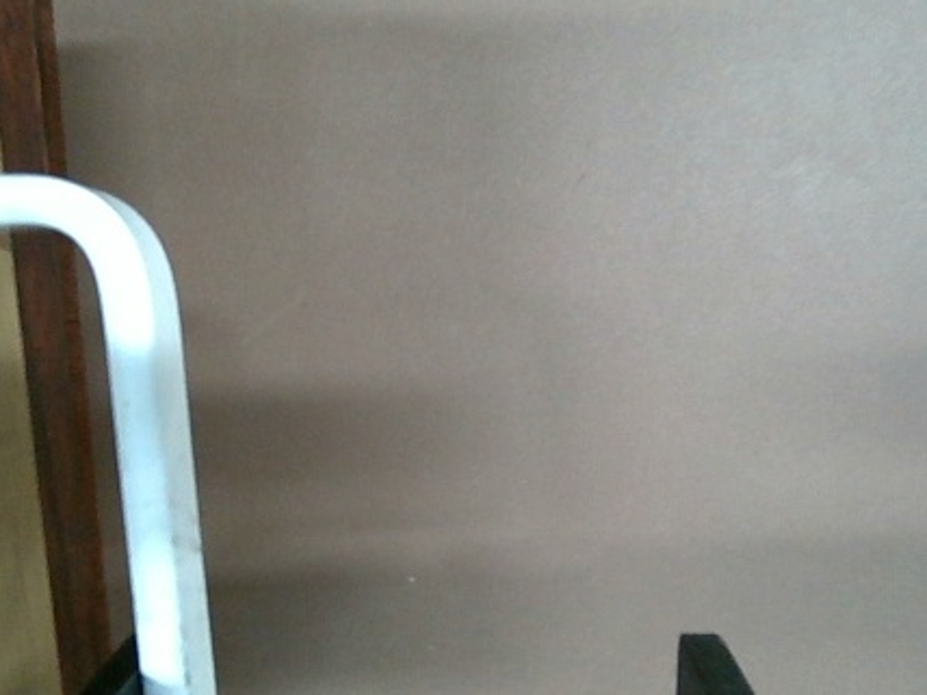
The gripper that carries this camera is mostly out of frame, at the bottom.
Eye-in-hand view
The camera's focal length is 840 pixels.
> Sideways, where's the white handle at [154, 553] compared to the fingertips?
Left by 3.9 cm.
> Is it an upward or downward move in the gripper's image to point at the white handle at [154, 553]?
Up.
